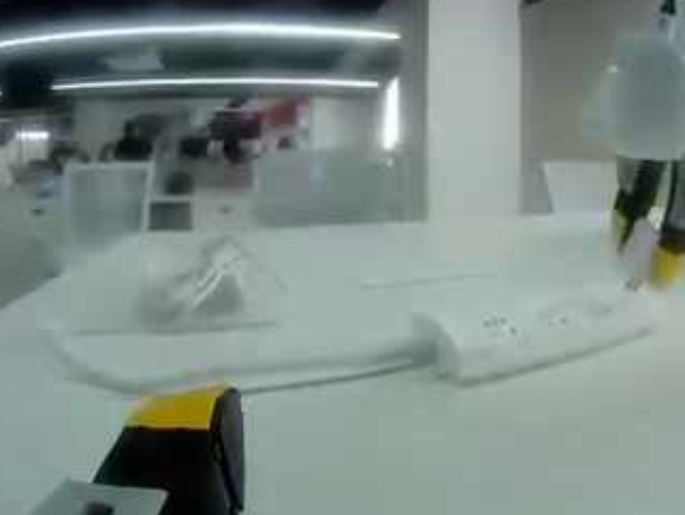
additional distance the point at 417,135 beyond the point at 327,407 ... 260 centimeters
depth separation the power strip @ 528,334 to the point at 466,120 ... 241 centimeters
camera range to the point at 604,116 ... 22 centimeters
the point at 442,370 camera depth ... 30 centimeters
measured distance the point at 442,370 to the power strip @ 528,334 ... 6 centimeters
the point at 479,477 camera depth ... 19 centimeters
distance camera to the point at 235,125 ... 448 centimeters
